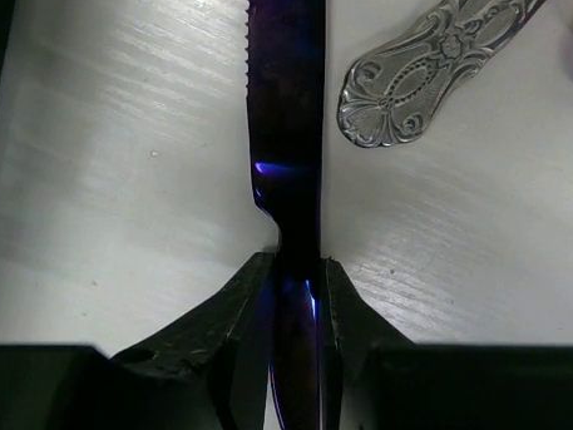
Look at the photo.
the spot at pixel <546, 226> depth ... 14 cm
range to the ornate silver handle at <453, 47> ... 12 cm
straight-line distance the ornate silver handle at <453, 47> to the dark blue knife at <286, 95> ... 4 cm
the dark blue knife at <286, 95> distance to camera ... 13 cm
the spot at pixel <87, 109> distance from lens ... 13 cm
